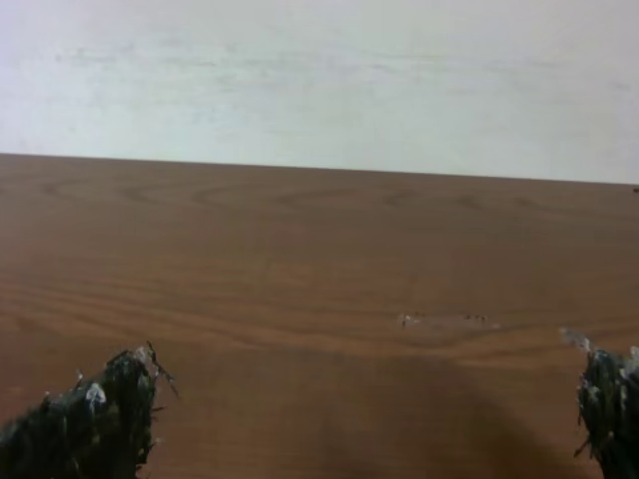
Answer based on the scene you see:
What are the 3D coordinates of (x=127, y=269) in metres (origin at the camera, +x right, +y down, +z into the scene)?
(-0.180, 0.028, 0.425)

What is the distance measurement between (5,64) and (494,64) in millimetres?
648

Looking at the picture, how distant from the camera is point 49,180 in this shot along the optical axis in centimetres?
60.4

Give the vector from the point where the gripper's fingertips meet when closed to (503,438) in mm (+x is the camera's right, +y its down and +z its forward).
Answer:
(106, 89, 163)

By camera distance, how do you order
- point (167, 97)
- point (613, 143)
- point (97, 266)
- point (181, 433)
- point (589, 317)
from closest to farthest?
point (181, 433)
point (589, 317)
point (97, 266)
point (613, 143)
point (167, 97)

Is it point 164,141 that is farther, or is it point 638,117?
point 164,141

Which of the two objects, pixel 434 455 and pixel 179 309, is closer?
pixel 434 455

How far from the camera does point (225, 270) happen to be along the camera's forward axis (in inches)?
16.44

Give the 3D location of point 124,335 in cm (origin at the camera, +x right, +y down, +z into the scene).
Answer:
(-15.0, 7.5, 34.8)

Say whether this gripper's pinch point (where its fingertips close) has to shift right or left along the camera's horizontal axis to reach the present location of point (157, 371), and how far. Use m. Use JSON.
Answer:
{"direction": "left", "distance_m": 0.121}

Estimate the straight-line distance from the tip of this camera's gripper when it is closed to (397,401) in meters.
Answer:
0.209

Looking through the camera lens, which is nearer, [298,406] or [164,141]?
[298,406]

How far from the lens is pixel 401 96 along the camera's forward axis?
1.794ft

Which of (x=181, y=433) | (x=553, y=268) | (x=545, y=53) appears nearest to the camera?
(x=181, y=433)

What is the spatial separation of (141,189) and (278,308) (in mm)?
306

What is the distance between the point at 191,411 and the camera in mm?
287

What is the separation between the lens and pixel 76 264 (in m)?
0.434

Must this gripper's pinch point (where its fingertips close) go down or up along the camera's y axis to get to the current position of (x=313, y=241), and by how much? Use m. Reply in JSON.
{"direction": "up", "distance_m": 0.032}

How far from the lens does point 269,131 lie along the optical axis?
1.976ft

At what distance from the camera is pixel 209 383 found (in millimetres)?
306

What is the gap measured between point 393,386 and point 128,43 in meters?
0.541

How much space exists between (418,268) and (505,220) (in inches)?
5.84

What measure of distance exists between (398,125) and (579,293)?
12.15 inches

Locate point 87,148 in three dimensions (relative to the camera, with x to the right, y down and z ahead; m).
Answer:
(-0.340, -0.135, 0.664)

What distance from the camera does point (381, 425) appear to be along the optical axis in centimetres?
27.1

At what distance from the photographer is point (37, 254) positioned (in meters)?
0.450

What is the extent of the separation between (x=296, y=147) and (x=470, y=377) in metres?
0.407
